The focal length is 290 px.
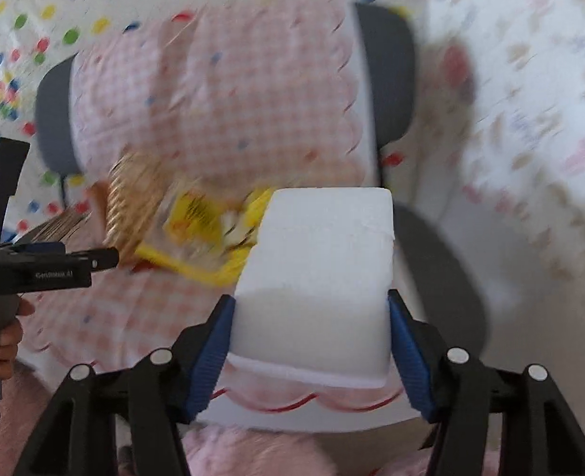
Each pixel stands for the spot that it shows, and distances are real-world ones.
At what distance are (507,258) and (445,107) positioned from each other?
1.241 ft

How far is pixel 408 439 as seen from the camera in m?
0.496

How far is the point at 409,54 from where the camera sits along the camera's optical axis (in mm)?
387

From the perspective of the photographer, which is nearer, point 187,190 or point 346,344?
point 346,344

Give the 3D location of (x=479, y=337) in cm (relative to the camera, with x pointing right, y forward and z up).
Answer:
(18.4, 23.5, -10.1)

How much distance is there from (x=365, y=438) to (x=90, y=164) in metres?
0.836

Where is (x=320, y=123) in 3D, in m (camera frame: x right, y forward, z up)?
(0.044, 0.451, 0.187)

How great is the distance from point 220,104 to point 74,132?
13.47 inches

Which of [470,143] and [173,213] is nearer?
[173,213]

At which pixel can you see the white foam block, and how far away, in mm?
(313, 283), 116 mm

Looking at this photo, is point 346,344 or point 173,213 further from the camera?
point 173,213

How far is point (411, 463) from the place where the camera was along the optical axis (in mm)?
275

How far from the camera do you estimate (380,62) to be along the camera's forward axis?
0.396m

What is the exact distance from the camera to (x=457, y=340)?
233mm

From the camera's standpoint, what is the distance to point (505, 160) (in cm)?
42.9

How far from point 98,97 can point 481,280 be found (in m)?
0.890

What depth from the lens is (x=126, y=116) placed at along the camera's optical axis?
43.8 cm

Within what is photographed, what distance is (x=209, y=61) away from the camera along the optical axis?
41.1cm
